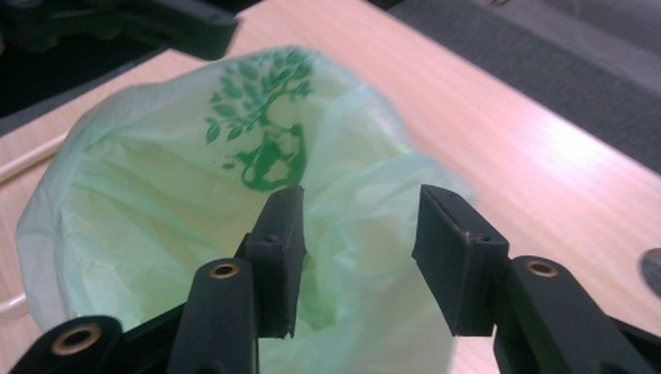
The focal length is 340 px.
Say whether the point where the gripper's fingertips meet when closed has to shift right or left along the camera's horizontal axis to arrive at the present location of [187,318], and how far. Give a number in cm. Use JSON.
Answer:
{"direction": "left", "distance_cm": 3.2}

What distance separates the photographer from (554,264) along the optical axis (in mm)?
70

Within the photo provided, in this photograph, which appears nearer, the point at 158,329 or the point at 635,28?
the point at 158,329

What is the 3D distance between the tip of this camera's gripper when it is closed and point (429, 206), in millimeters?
25

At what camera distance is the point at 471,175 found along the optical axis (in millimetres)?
322

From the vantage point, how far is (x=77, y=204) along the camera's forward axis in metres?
0.162

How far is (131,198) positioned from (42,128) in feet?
0.992

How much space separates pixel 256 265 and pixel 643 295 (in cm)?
32.5

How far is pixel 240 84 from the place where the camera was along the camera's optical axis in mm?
177

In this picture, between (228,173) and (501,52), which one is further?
(501,52)

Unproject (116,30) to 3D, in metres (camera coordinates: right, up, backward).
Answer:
(-0.081, 0.060, -0.128)

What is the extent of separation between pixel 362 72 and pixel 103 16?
329mm

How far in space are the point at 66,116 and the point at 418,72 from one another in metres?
0.414

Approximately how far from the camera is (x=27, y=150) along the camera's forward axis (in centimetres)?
36.8

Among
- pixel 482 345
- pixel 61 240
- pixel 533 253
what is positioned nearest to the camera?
pixel 61 240

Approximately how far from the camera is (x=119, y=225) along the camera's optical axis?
17.7cm

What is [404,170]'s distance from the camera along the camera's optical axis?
163 mm

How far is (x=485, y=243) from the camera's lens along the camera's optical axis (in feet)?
0.235

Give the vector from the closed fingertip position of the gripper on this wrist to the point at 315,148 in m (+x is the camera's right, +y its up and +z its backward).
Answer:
(-0.017, 0.028, -0.078)

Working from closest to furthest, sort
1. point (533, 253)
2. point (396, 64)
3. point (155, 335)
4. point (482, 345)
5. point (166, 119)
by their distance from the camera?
point (155, 335)
point (166, 119)
point (482, 345)
point (533, 253)
point (396, 64)

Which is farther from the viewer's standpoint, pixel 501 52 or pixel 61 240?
pixel 501 52

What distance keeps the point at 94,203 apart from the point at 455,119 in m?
0.325

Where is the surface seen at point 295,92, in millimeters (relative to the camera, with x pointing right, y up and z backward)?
(-19, 53, -190)

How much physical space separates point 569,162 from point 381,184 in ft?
0.846

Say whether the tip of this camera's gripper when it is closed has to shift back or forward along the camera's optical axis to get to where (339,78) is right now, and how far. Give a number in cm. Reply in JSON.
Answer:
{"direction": "forward", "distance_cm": 7.1}

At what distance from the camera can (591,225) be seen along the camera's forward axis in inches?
11.44

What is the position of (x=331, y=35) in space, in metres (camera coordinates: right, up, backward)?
(0.002, 0.198, -0.440)
